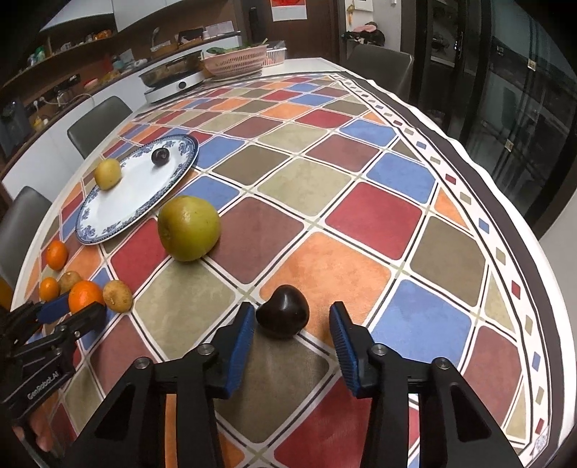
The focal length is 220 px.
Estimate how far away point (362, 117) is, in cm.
29.4
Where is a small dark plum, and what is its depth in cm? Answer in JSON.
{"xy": [283, 315], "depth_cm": 11.5}
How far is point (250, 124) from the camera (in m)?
0.302
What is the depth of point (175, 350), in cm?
12.4
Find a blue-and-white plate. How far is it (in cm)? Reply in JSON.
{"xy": [111, 212], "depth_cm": 21.6}
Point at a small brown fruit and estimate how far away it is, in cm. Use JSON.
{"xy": [117, 295], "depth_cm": 12.8}
